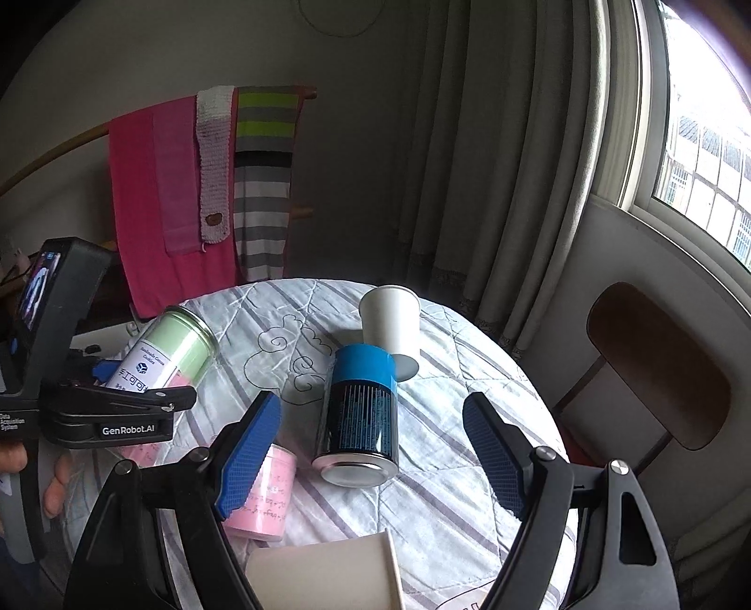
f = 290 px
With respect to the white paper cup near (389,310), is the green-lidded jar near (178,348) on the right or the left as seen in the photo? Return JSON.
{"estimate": "left"}
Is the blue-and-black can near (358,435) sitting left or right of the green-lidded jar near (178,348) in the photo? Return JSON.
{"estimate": "right"}
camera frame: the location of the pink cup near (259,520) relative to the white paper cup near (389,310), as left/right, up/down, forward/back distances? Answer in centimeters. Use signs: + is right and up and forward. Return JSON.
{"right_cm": -8.9, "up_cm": -13.4, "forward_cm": -15.9}
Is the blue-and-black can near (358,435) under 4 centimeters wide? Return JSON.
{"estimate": false}
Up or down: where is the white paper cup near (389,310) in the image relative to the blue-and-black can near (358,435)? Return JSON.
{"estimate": "up"}
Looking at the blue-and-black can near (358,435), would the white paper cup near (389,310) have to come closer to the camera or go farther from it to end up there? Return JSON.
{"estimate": "closer"}
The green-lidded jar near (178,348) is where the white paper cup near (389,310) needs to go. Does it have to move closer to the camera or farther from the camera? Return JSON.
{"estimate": "closer"}
